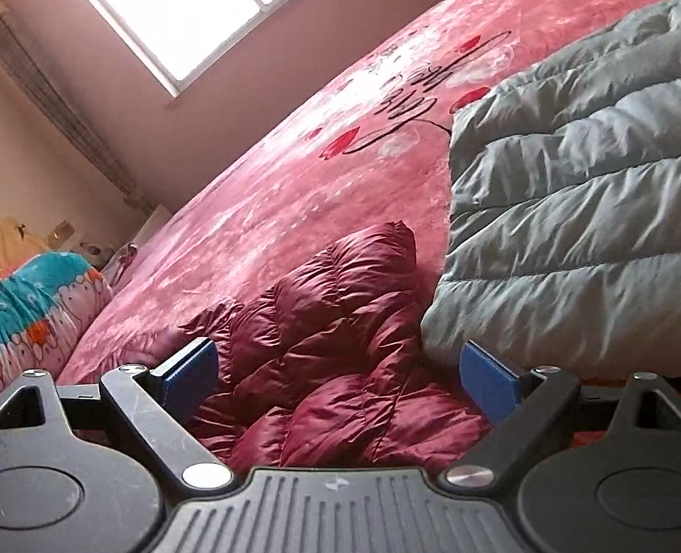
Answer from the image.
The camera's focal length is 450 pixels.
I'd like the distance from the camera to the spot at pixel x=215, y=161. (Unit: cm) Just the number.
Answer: 238.3
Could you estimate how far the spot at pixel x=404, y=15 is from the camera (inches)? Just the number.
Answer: 78.7
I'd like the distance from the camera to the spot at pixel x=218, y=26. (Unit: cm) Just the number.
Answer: 207.8
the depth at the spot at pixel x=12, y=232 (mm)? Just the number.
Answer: 1702
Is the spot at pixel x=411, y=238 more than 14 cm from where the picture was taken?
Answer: yes
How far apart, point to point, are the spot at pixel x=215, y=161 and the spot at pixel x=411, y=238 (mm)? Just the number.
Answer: 2278
